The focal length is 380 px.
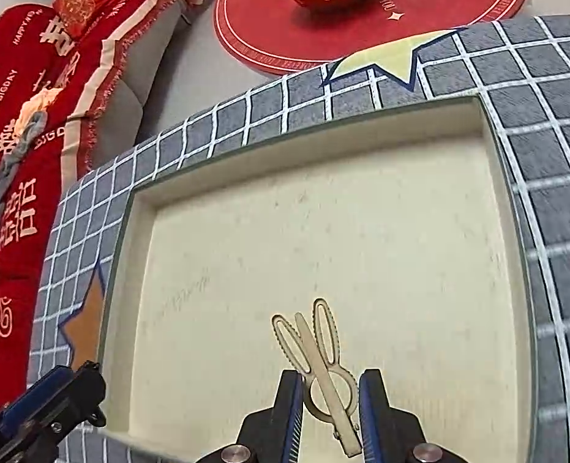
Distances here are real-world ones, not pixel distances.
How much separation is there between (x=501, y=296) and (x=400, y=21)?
18.29 inches

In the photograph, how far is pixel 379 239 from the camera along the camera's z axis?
218mm

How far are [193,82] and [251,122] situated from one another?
1.414 meters

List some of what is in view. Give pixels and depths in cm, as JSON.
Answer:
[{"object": "beige clip", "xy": [320, 367], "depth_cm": 12.2}, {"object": "tray floor", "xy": [338, 238], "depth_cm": 23.1}]

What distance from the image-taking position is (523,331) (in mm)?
156

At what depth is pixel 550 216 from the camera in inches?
6.87

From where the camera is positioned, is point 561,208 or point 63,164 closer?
point 561,208

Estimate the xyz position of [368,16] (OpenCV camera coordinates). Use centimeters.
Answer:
(11.8, -34.3, 51.3)

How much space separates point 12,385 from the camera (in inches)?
26.33

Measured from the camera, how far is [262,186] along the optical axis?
0.282 metres

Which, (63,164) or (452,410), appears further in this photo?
(63,164)

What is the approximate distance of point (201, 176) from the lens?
29.5 cm

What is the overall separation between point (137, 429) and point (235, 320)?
128 mm

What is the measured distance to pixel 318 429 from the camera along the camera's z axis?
0.616 ft

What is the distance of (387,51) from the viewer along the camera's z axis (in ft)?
0.952

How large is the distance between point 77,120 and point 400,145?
3.710 feet

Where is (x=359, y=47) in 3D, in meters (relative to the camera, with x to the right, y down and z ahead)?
(0.097, -0.268, 0.489)

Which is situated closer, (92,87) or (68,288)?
(68,288)
